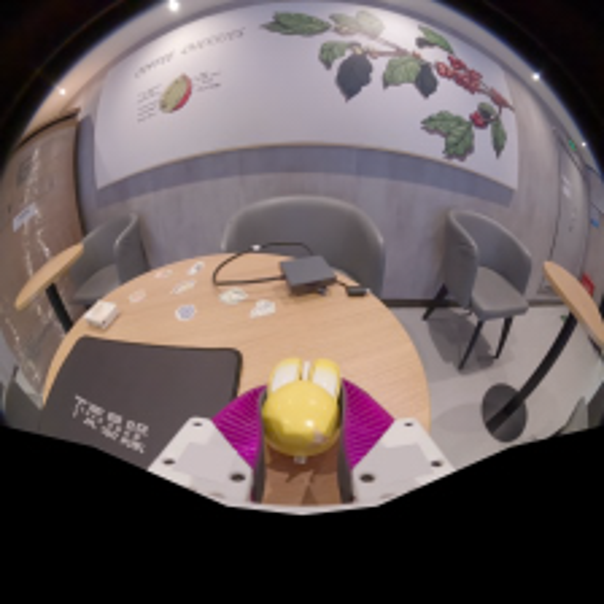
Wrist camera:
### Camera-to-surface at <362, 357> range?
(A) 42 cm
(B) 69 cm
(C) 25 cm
C

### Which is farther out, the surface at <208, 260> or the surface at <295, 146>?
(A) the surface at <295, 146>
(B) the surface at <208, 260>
A

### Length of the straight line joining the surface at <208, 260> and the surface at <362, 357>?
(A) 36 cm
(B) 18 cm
A

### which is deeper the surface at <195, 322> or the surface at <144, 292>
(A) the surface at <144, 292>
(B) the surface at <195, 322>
A

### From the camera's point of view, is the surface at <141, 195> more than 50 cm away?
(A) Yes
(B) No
A

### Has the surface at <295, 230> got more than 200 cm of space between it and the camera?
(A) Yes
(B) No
B

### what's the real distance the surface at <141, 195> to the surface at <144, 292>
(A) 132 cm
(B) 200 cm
A

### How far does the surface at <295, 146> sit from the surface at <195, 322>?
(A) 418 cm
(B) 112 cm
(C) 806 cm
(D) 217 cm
B

